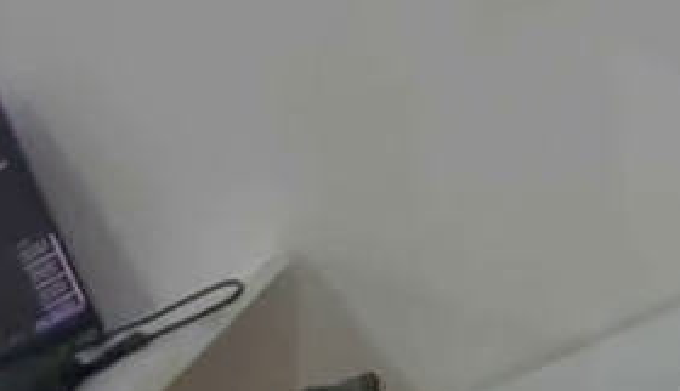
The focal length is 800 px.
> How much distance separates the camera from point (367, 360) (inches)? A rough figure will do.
Approximately 30 inches.
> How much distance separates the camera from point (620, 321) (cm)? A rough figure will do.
Approximately 68 centimeters.
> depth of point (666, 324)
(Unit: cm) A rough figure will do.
Approximately 64 centimeters.
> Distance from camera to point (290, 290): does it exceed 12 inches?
Yes.
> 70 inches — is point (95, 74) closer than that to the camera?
Yes.
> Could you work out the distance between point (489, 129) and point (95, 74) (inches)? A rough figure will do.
Approximately 14 inches.
